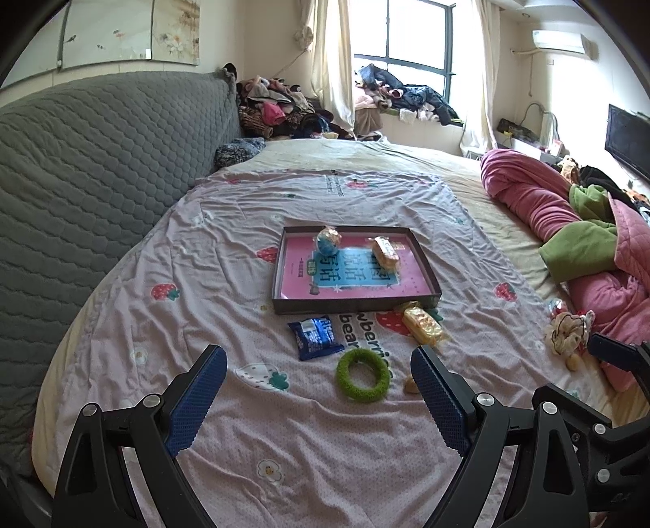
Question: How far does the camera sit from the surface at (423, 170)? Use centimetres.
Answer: about 108.8 cm

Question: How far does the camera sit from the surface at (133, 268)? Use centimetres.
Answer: about 48.1 cm

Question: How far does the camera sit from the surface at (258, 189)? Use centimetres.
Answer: about 78.8 cm

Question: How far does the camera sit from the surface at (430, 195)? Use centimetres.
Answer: about 78.5 cm

